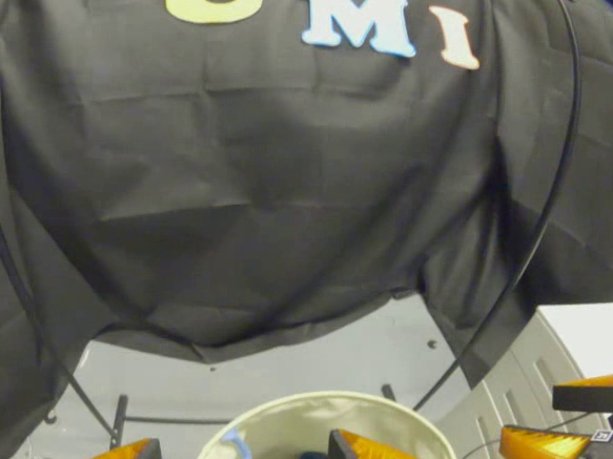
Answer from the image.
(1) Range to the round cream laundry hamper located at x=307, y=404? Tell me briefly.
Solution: Close to 522 mm.
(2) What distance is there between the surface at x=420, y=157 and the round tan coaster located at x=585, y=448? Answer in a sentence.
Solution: I'd need a view that shows the round tan coaster, and this one doesn't.
